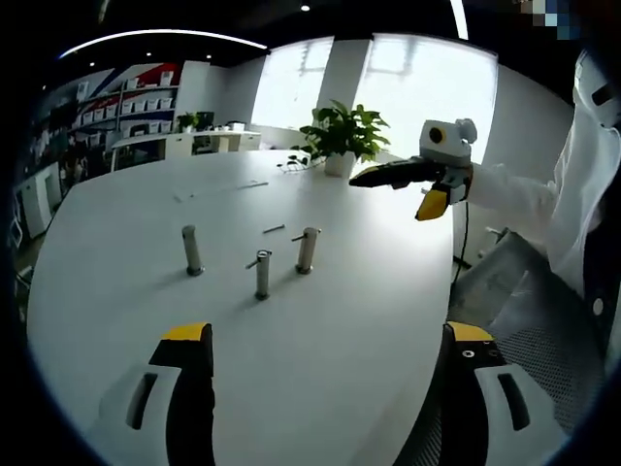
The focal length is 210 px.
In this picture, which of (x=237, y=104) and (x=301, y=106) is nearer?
(x=301, y=106)

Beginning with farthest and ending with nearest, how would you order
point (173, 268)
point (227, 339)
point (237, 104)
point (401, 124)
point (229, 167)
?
1. point (237, 104)
2. point (401, 124)
3. point (229, 167)
4. point (173, 268)
5. point (227, 339)

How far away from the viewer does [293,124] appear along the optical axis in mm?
3153

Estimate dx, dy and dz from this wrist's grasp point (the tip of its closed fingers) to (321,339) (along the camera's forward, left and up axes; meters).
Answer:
(0.086, 0.006, -0.051)

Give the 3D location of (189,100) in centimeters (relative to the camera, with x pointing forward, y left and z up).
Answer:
(338.9, 327.8, 333.7)

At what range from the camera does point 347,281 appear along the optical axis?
29.7 centimetres

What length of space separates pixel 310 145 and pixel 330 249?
0.627 metres

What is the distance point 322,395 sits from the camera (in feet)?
0.475

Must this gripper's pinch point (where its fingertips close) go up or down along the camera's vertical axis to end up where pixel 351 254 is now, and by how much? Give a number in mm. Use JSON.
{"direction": "up", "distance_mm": 27}

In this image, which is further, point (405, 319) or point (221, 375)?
point (405, 319)

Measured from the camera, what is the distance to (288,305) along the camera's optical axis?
234 millimetres

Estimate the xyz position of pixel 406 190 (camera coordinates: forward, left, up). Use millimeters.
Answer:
(1024, -443, 248)

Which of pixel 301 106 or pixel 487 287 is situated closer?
pixel 487 287

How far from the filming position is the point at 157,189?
1.412 ft

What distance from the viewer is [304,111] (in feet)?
9.691

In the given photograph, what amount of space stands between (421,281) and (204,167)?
812 millimetres

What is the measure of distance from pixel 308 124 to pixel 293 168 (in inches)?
102.71

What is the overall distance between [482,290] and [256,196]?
1.792 feet

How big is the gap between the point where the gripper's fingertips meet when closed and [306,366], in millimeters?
88

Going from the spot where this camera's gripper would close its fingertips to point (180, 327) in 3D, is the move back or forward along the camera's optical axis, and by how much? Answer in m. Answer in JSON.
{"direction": "back", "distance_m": 0.034}

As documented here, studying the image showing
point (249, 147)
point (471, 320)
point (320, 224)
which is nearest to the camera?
point (471, 320)

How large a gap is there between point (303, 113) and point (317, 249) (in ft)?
11.050

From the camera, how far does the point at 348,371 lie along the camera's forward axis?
172 mm

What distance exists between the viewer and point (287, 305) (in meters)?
0.234

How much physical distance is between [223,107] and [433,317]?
19.512 feet

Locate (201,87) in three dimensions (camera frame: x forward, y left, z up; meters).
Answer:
(3.433, 3.059, 3.727)

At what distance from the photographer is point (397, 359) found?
19.0 cm
